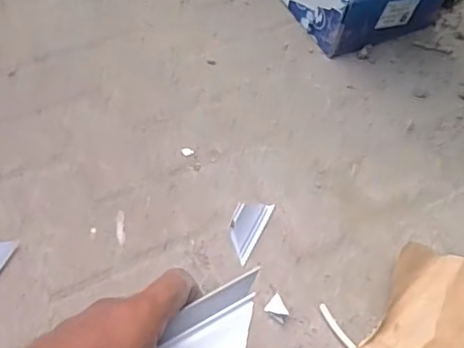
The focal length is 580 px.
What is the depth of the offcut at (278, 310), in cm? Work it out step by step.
Opposite edges: (268, 301), (288, 316)
Real size ~ 3.3 cm
Size in the image = sqrt((288 - 268)**2 + (316 - 301)**2) = 25 px
Depth = focal length * real size / size in the image = 580 * 3.3 / 25 = 76.6 cm
